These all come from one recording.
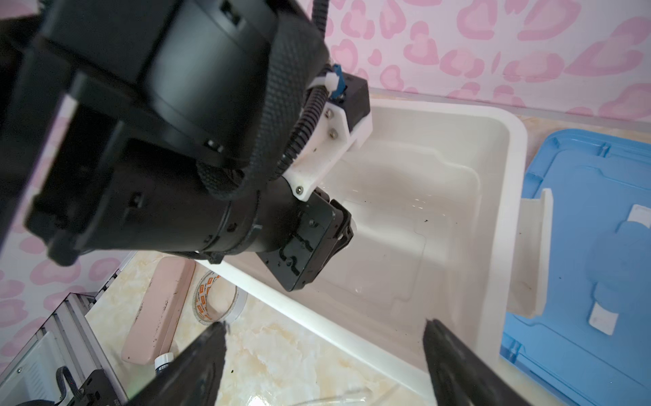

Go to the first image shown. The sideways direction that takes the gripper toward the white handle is right.
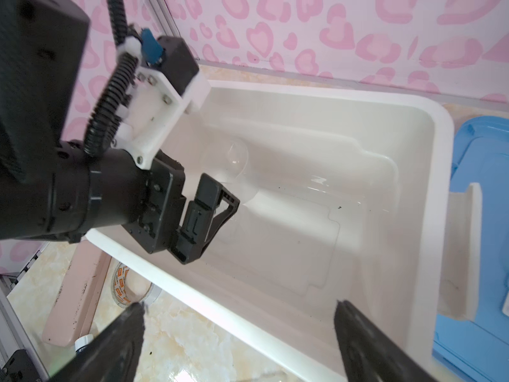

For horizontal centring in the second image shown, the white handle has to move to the left.
